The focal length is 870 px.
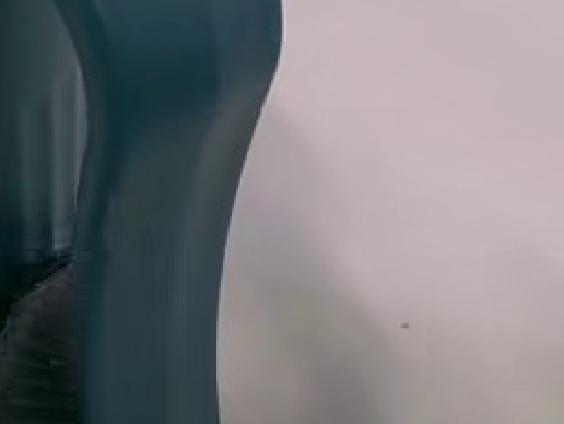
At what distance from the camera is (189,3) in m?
0.06

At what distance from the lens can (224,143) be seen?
0.213ft

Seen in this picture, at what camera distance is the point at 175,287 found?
6.9 cm

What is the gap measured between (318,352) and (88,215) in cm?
8.8

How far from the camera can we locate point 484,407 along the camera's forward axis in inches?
5.44

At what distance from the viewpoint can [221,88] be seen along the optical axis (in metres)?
0.06

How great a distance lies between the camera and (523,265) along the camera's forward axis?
165 mm

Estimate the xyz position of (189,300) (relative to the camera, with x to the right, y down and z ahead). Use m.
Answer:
(-0.008, 0.007, 0.072)

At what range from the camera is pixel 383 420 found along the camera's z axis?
0.439 feet

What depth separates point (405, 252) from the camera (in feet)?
0.54

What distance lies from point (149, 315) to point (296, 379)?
7.3 cm

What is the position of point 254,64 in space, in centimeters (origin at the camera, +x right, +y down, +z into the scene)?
(-0.2, -1.1, 6.3)

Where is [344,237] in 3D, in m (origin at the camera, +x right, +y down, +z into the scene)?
(0.012, 0.005, 0.165)

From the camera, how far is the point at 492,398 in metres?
0.14
